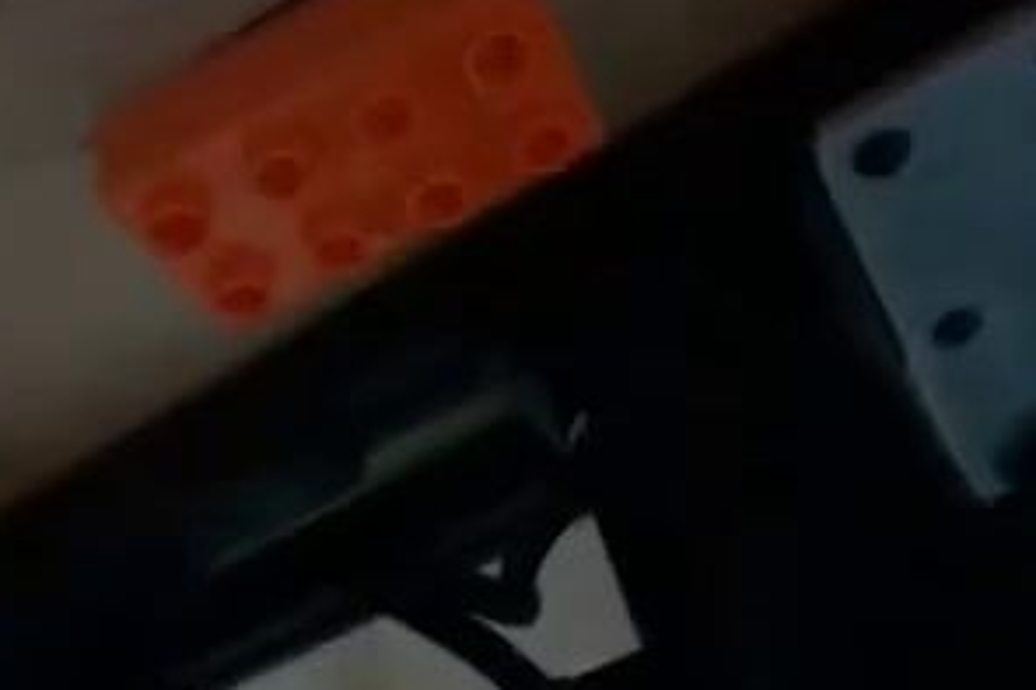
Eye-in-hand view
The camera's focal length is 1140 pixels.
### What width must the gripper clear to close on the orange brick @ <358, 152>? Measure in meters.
0.037m.

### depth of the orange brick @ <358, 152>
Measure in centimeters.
15.3cm.

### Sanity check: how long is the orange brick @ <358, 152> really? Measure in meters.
0.062m.

